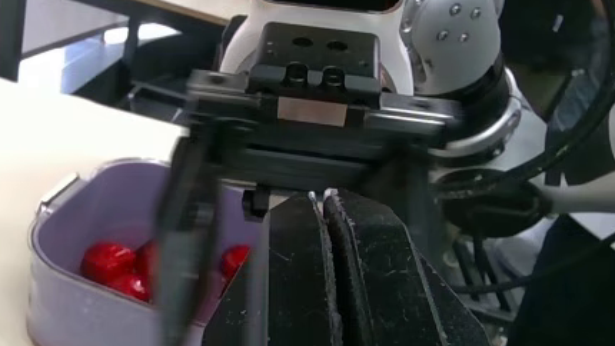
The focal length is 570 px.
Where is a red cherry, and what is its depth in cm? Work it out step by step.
Position in the image: (106, 260)
Opposite edges: (85, 256), (131, 271)
Apparent size = sqrt((131 - 85)**2 + (271 - 256)**2) = 48 px
True size ~ 3.1 cm
Depth = focal length * true size / apparent size = 570 * 3.1 / 48 = 36.8 cm
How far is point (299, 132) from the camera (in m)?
0.154
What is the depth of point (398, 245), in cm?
7.2
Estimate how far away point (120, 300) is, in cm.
27.6
